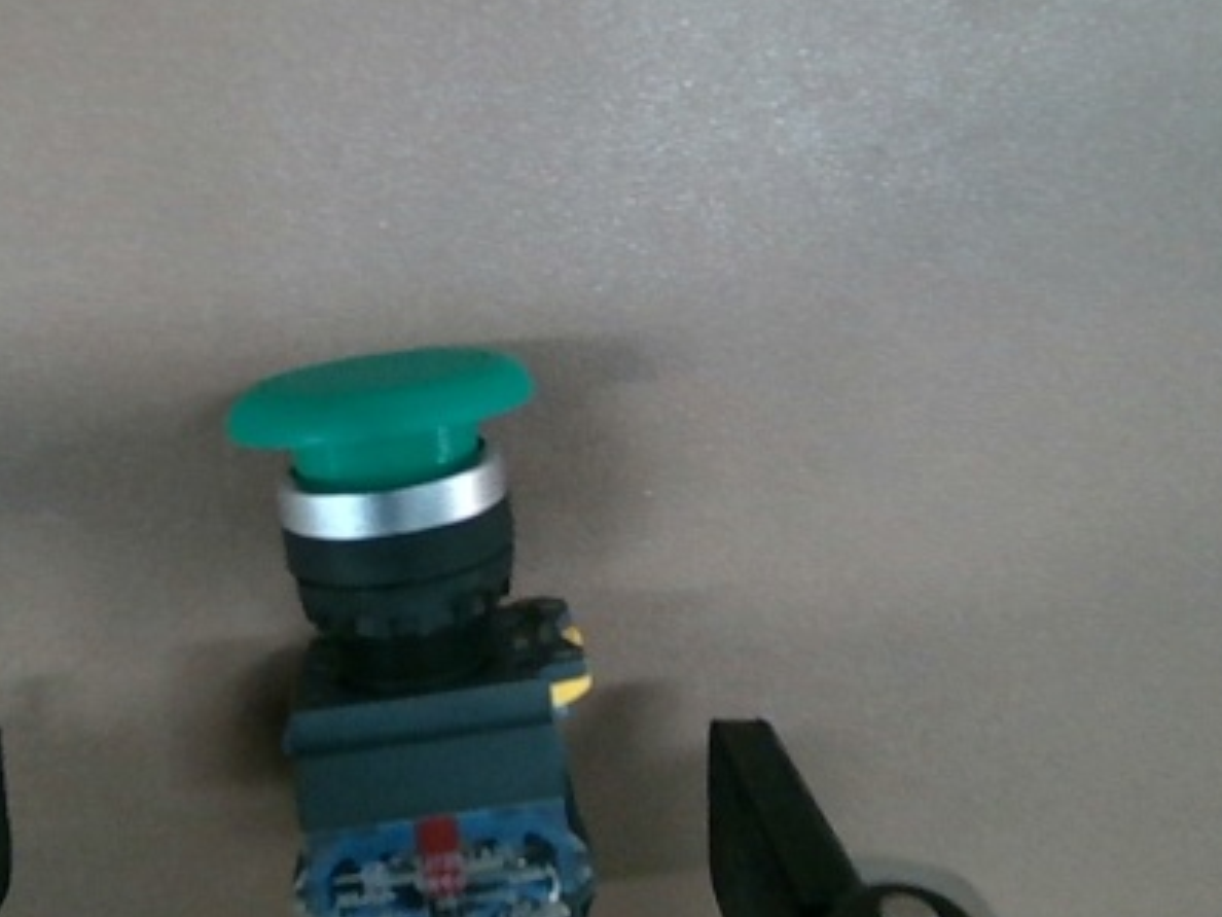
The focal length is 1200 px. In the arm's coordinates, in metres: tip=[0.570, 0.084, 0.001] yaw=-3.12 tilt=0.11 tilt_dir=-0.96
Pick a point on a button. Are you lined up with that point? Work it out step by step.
Button: at (405, 619)
Where the gripper would land: (357, 745)
Offset right in the picture ≈ 0.009 m
Offset up in the picture ≈ 0.024 m
Picture right, in the arm's axes = (cos(yaw), sin(yaw)) = (cos(-3.12), sin(-3.12)) = (-1.000, -0.022)
Picture up, in the arm's axes = (-sin(yaw), cos(yaw)) = (0.022, -1.000)
Move = offset right · picture right + offset up · picture up = 0.009 · (-1.000, -0.022) + 0.024 · (0.022, -1.000) = (-0.008, -0.024) m
New position = tip + move = (0.570, 0.084) + (-0.008, -0.024) = (0.562, 0.060) m
Length of the move = √((-0.008)² + (-0.024)²) = 0.025 m
Lined up (within 0.02 m)? 0.025 ≥ 0.02, so no
